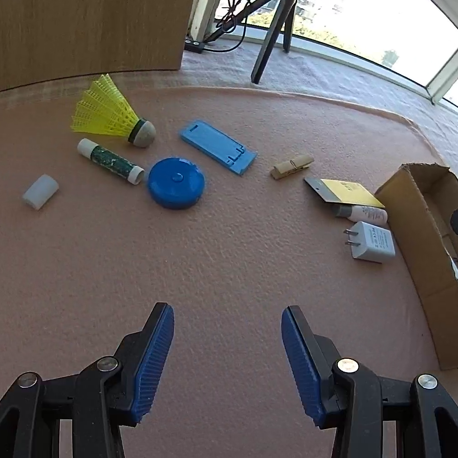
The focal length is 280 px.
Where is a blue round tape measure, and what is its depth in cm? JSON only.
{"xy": [176, 183], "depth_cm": 23.4}
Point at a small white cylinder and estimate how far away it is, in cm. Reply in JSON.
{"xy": [44, 187], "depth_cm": 19.7}
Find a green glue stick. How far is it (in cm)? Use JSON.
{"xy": [87, 147], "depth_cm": 22.3}
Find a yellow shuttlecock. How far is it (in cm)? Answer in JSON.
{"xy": [103, 110], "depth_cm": 21.7}
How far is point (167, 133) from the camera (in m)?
0.275
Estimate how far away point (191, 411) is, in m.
0.168
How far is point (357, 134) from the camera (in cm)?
39.3
